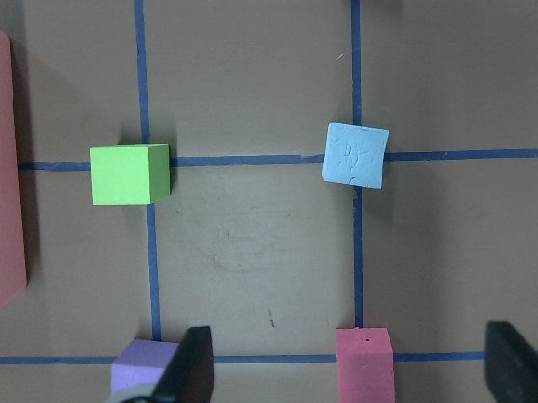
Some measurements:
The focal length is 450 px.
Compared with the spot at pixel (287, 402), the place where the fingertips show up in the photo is higher.
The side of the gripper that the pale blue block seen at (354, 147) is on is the right.
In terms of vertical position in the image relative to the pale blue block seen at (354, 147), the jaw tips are further down.
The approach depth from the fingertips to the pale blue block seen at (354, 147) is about 296mm.
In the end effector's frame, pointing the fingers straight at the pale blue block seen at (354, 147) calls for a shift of 29mm right and 50mm up.
